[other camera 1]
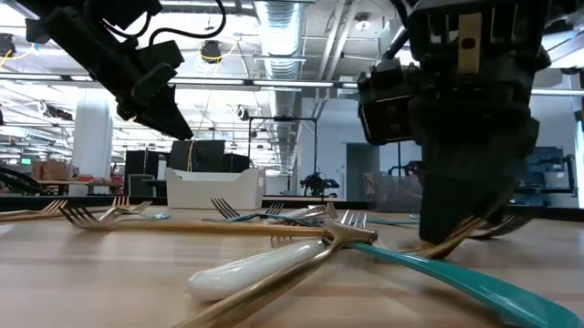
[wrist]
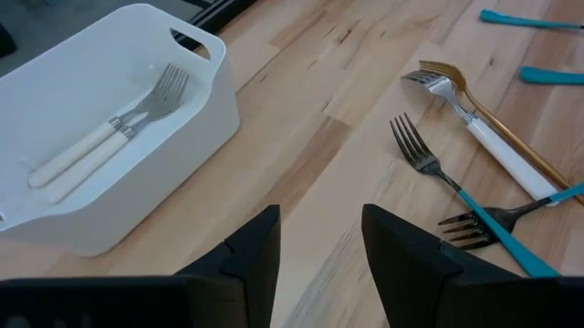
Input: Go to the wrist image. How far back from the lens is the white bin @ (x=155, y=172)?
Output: 22.3 centimeters
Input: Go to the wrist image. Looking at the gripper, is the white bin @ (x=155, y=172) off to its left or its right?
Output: Left
